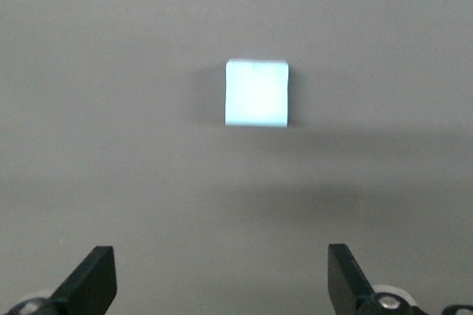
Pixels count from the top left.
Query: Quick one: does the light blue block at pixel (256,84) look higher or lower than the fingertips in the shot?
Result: Higher
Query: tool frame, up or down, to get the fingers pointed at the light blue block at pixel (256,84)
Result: Up
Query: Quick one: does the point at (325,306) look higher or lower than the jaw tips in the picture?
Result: Lower
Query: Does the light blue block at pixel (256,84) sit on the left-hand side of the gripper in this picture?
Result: No
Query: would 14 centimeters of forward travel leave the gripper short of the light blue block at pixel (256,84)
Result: Yes
